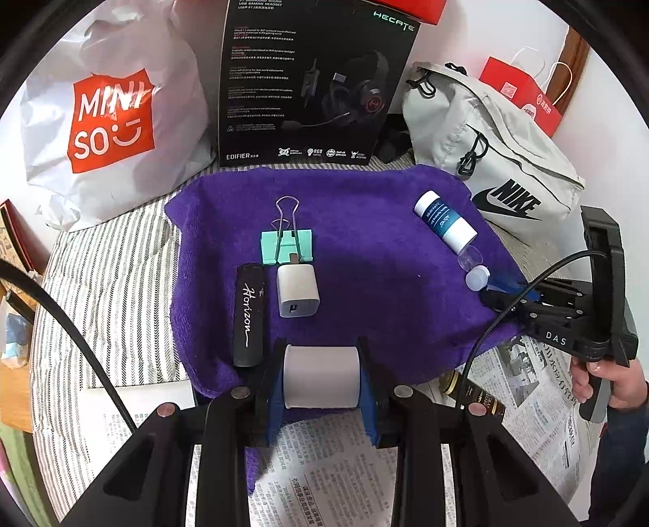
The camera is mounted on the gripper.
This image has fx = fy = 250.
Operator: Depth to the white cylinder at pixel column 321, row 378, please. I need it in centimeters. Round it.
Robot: The camera sees the white cylinder at pixel column 321, row 378 at a depth of 9 cm.
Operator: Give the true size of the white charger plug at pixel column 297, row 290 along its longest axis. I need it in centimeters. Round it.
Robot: The estimate for the length of the white charger plug at pixel column 297, row 290 is 5 cm.
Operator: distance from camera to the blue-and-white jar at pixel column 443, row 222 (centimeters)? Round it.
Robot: From the viewpoint of this photo, the blue-and-white jar at pixel column 443, row 222 is 25 cm away.
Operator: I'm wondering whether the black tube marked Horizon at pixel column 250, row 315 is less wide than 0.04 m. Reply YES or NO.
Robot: YES.
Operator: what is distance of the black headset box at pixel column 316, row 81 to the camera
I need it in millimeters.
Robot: From where the picture was taken, the black headset box at pixel column 316, row 81 is about 208 mm away.
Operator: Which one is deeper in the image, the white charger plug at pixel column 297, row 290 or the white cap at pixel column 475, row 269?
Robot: Checking the white cap at pixel column 475, row 269 against the white charger plug at pixel column 297, row 290, the farther from the camera turns out to be the white cap.
